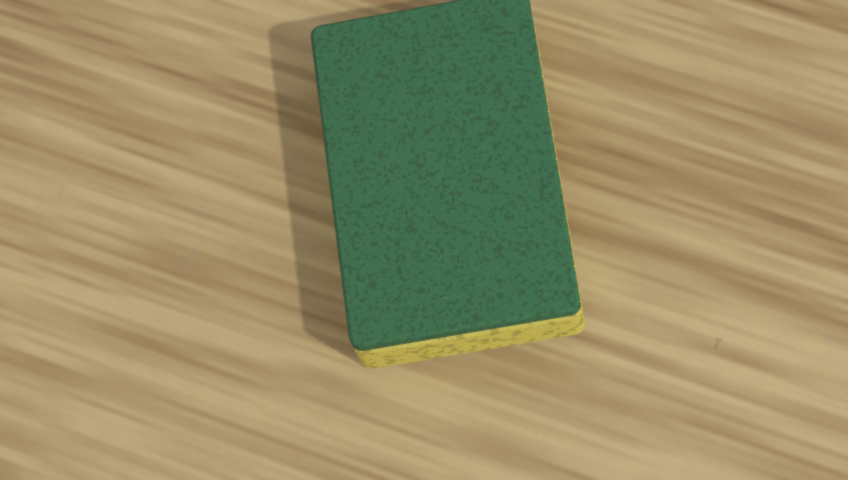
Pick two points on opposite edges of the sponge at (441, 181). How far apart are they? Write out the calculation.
Physical span ≈ 10.2 cm
Edge pixels: (412, 8), (470, 351)
Span in the image = √((470 - 412)² + (351 - 8)²) = 348 px
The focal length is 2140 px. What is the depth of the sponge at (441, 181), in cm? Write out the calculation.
Depth = focal length × physical span / span in the image = 2140 × 10.2 / 348 = 62.7 cm
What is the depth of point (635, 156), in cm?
62.4
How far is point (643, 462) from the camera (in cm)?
59.3
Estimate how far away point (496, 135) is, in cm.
60.5
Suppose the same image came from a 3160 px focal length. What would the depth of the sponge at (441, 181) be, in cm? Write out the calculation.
Depth = focal length × physical span / span in the image = 3160 × 10.2 / 348 = 92.6 cm
